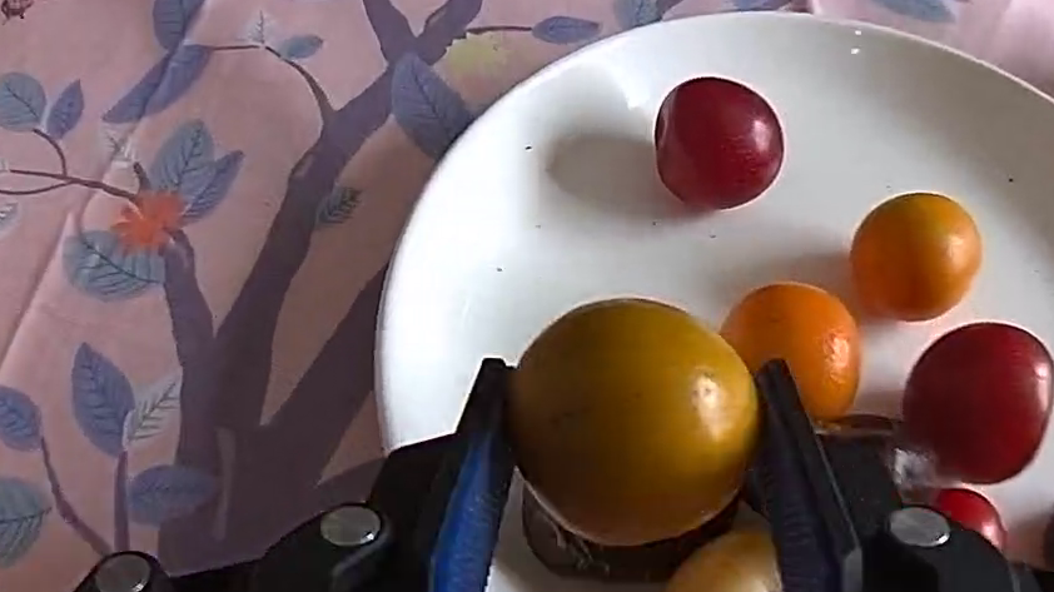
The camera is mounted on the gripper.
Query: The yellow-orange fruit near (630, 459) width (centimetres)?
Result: I'd put it at 3.4 cm.
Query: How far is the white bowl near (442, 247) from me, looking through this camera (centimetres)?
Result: It's 18.4 cm away.
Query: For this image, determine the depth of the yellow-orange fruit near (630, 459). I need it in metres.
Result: That's 0.097 m.
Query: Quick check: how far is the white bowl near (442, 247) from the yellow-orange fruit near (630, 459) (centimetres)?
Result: approx 10.2 cm
